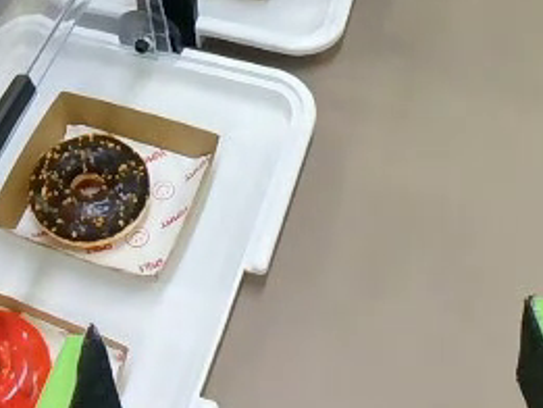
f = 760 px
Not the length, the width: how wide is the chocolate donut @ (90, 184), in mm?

90

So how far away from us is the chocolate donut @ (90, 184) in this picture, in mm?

558

